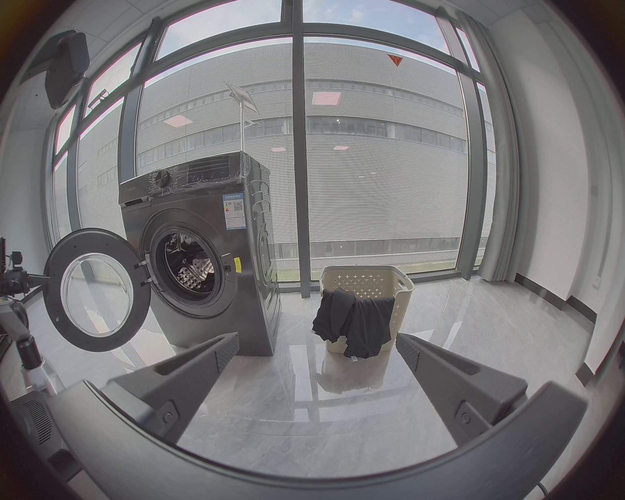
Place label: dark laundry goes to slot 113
- farther from camera: the spot at pixel (236, 387) or the spot at pixel (193, 181)?
- the spot at pixel (236, 387)
- Of the black garment located at (351, 320) and the grey front-loading washing machine located at (195, 214), which one is farther from the camera?
- the black garment
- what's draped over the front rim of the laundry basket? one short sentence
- A black garment is draped over the basket's front rim.
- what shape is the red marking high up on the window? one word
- Triangle
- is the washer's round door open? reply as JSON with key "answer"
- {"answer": "yes"}
- Camera-to-white laundry basket located at (372, 283) range?
- ~844 millimeters
- What's the distance from my viewpoint to the spot at pixel (285, 317)?
- ~988 millimeters
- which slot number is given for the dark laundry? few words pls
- Slot 113
